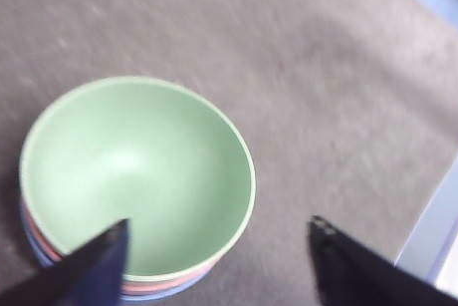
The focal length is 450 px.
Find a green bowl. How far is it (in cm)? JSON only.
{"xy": [138, 150], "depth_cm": 38.7}
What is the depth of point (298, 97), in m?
0.577
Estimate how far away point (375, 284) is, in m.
0.082
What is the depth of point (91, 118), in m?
0.342
